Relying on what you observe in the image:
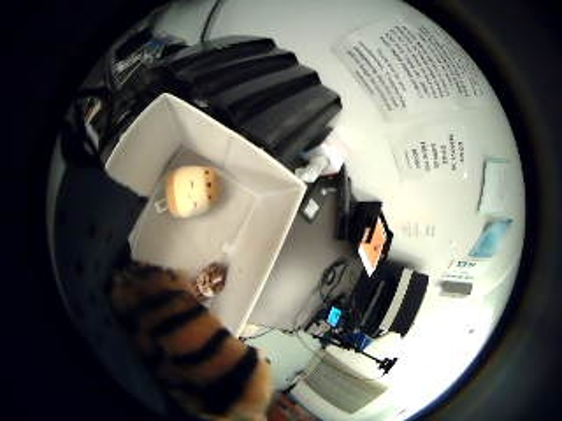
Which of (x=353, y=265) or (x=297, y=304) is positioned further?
(x=353, y=265)

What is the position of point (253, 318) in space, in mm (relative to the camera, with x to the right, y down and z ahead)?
(-112, 412, 365)

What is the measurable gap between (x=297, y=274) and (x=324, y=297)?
23.3 cm

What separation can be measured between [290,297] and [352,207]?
522 mm

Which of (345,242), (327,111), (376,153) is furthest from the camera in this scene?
(345,242)

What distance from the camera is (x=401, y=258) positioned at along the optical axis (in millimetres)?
762

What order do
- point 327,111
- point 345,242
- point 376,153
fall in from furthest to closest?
point 345,242
point 376,153
point 327,111

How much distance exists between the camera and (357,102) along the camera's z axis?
32.4 cm

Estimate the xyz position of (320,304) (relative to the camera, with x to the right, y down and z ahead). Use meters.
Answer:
(0.168, 0.485, 0.519)

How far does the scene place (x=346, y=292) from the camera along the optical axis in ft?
2.051

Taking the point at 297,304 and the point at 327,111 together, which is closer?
the point at 327,111

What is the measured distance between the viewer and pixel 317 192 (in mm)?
505

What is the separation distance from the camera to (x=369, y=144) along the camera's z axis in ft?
1.361

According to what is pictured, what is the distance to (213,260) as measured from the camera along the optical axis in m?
0.270

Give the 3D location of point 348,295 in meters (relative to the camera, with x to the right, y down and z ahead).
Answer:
(0.376, 0.553, 0.634)

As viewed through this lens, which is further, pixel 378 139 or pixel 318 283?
pixel 318 283

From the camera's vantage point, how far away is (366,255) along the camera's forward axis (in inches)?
21.24

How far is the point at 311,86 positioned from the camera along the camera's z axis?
295 mm

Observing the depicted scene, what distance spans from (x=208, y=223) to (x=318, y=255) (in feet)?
1.435

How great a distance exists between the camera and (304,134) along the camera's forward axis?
0.244 meters

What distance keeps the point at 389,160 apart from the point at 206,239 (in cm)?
63.6

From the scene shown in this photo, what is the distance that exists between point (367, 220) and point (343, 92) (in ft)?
1.810

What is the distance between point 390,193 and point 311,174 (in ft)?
1.289
